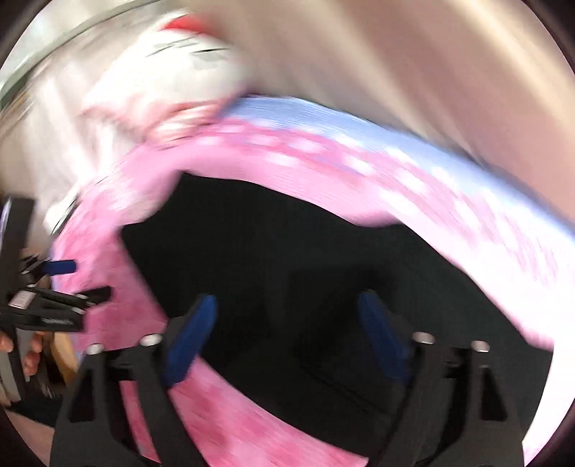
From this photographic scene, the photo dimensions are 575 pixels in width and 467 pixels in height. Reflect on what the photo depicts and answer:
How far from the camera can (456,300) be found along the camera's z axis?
0.182 metres

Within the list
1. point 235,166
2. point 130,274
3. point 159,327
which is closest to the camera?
point 159,327

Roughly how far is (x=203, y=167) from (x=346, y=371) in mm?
387

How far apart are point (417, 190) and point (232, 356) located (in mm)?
336

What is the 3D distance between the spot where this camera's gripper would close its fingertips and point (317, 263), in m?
0.113

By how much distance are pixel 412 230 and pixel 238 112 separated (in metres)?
0.493

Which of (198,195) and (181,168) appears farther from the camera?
(181,168)

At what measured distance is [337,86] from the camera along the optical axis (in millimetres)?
388

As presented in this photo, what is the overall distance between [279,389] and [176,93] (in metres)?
0.559

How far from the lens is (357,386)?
163mm

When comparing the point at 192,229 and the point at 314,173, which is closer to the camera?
the point at 192,229

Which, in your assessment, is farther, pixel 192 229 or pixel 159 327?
pixel 192 229

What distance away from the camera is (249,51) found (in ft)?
1.332

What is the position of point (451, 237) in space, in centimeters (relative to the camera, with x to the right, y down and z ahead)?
(22.8, 0.6, 24.3)

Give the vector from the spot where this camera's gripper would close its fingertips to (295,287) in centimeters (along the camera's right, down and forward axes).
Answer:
(0.9, 2.0, 9.7)

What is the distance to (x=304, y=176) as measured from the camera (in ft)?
1.095

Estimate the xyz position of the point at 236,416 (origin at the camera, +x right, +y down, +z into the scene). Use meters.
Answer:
(-0.050, 0.183, 0.161)

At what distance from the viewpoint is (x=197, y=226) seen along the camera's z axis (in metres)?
0.289

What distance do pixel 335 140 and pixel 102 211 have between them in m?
0.513

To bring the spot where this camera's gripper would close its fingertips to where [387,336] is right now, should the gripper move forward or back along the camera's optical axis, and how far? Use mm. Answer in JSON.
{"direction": "back", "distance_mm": 52}

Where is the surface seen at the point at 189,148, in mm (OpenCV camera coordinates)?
(-216, -191, 435)

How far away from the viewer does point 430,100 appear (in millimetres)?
268

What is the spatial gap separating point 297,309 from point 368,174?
9.20 inches

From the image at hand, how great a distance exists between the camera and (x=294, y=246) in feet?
0.827

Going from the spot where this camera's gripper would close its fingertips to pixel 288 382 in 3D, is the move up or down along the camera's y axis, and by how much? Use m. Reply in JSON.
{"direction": "down", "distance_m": 0.105}

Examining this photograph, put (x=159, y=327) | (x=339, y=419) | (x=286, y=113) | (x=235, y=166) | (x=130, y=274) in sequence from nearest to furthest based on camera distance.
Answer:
(x=339, y=419) → (x=159, y=327) → (x=130, y=274) → (x=235, y=166) → (x=286, y=113)

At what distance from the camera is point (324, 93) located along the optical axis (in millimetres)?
436
